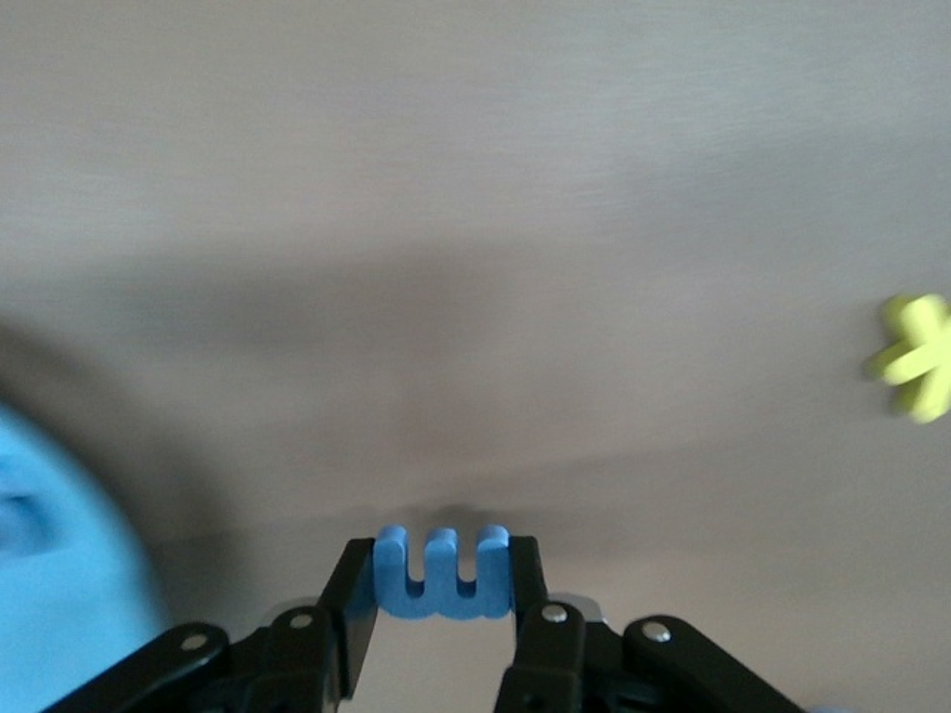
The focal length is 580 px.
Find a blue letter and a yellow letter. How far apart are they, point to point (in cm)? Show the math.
Blue letter: pixel (442, 572), depth ≈ 14.9 cm
Yellow letter: pixel (916, 357), depth ≈ 16.3 cm
Difference in the image plane ≈ 14.6 cm
Depth difference = 16.3 - 14.9 = 1.4 cm
Total distance = √(difference in the image plane² + depth difference²) = √(14.6² + 1.4²) = 14.7 cm
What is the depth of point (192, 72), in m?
0.146
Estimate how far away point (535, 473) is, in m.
0.176
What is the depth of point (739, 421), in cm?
17.4
